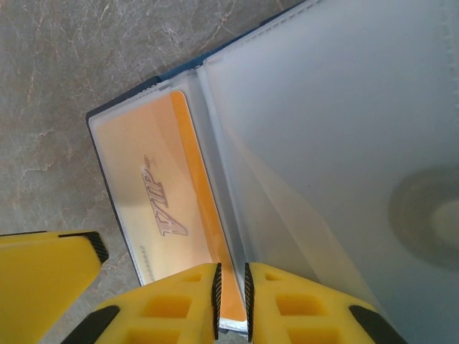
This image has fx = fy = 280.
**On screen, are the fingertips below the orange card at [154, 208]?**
yes

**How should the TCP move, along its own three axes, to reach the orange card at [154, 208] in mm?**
32 to the left, 9 up, 26 forward

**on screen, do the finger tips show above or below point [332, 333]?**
above

